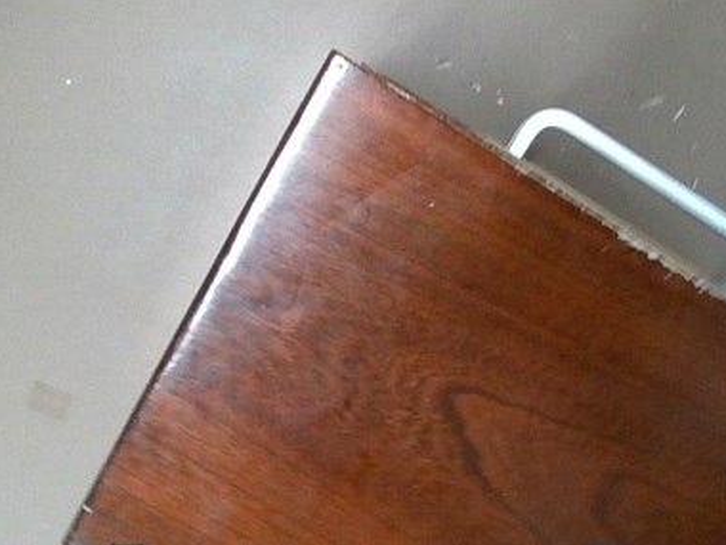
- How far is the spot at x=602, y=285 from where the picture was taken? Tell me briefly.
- 0.315 meters, roughly.
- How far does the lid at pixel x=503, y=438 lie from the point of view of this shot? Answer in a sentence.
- I'd say 0.330 meters.
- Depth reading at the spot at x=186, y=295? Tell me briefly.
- Somewhere near 0.534 meters.
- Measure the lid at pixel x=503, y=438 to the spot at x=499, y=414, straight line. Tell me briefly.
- Roughly 0.012 meters in a straight line.
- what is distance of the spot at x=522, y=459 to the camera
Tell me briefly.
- Close to 0.332 meters.
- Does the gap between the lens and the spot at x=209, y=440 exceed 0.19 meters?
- yes
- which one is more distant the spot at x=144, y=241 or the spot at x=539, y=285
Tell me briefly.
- Looks like the spot at x=144, y=241.
